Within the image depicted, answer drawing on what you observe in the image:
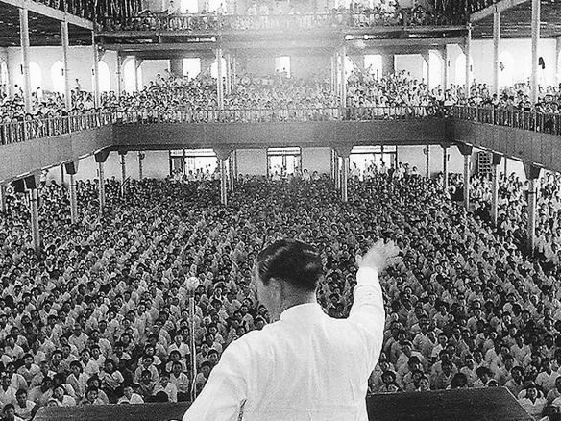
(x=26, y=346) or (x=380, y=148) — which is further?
(x=380, y=148)

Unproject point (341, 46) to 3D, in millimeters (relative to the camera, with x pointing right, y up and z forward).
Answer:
(2500, 6712, 37040)

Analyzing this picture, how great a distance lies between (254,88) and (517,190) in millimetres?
14408

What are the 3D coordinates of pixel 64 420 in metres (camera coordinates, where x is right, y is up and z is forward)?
(-1.33, -1.29, 5.59)

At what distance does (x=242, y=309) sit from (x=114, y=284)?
397cm

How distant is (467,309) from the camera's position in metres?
16.8

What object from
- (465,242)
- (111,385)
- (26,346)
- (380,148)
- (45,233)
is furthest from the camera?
(380,148)

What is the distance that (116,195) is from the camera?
37817mm

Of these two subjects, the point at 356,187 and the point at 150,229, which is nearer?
the point at 150,229

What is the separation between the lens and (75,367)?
1274cm

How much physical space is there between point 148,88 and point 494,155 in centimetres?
2306

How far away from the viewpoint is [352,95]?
3994 cm

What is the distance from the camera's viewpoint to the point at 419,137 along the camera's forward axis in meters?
33.4

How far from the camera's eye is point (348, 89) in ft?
140

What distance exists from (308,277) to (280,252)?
0.53 ft

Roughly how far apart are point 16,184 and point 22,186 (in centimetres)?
72

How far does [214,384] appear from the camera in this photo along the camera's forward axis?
333cm

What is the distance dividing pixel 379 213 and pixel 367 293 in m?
25.8

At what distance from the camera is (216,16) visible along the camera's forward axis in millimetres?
37965

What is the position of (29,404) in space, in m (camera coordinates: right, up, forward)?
(-3.17, -2.44, 11.44)

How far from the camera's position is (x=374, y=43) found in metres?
38.6

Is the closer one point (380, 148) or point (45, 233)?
point (45, 233)

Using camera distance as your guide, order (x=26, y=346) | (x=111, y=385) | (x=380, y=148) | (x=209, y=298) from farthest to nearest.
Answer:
(x=380, y=148) > (x=209, y=298) > (x=26, y=346) > (x=111, y=385)
